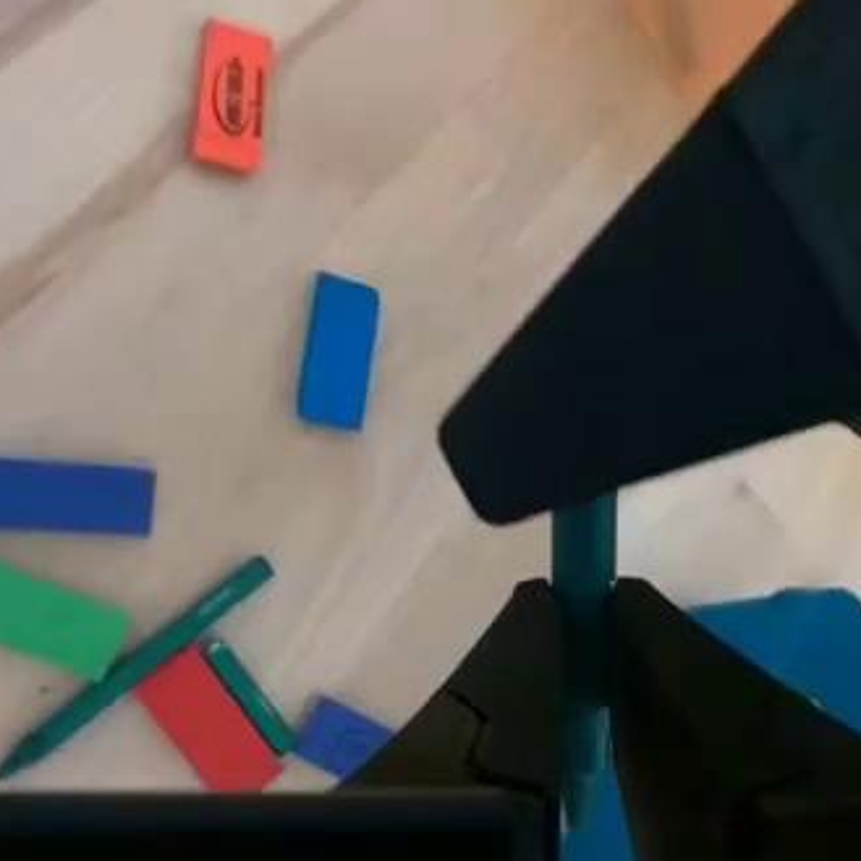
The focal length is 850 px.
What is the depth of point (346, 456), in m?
0.27
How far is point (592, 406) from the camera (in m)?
0.07
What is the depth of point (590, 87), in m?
0.34
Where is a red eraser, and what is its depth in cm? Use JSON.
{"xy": [197, 715], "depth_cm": 23.9}
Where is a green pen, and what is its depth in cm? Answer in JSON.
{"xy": [140, 663], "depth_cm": 23.3}
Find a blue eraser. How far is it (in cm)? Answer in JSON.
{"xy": [11, 493], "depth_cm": 22.1}
